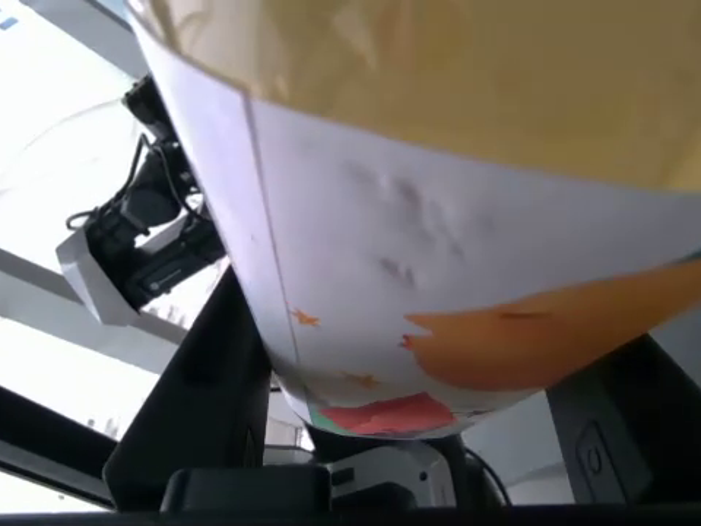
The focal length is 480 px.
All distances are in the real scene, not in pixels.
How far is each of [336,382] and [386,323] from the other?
25 mm

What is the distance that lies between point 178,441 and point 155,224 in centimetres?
49.3

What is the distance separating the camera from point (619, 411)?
7.5 cm

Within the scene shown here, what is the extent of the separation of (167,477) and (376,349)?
3.6 centimetres

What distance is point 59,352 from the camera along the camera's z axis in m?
1.373

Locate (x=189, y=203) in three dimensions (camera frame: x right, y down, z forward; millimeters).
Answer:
(-175, -64, 516)

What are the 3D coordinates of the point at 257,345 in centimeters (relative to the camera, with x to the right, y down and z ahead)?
(-1.8, 1.6, 9.3)

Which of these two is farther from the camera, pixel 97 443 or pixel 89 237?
pixel 89 237

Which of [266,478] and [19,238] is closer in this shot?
[266,478]

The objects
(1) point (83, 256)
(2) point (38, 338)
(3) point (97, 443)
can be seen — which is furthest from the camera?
(2) point (38, 338)

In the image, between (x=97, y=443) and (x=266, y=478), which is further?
(x=97, y=443)

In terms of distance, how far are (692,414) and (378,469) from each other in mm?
338

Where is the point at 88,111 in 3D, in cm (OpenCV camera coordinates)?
(-101.3, -58.5, 183.6)

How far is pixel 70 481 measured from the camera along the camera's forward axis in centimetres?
25.8

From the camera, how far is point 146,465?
2.74 inches

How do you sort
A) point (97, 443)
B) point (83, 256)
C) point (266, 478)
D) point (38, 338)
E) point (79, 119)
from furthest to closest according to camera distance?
1. point (79, 119)
2. point (38, 338)
3. point (83, 256)
4. point (97, 443)
5. point (266, 478)

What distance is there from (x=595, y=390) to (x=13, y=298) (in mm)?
1542

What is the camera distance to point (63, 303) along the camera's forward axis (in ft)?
4.357

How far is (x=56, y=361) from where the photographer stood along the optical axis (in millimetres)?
1355

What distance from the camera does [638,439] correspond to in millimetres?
71

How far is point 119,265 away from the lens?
1.819ft

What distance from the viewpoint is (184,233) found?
1.779ft

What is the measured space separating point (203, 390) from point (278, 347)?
14 mm
